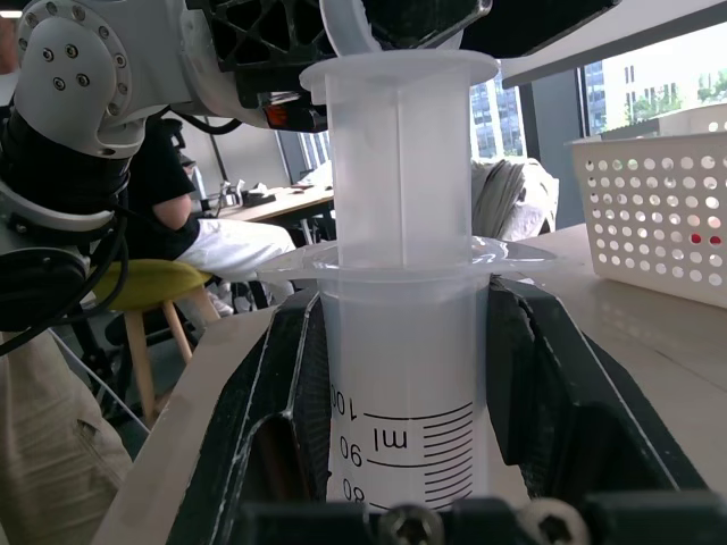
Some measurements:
> Where along the depth axis is the spot at pixel <444, 414>, counting from the camera?
roughly 0.086 m
> Along the viewing direction, how far away is the spot at pixel <74, 24>?
roughly 0.173 m
> So how far away from us is the spot at pixel <342, 68> in this picture?
roughly 0.077 m
> The spot at pixel <369, 114>: less than 0.2 m from camera?
yes
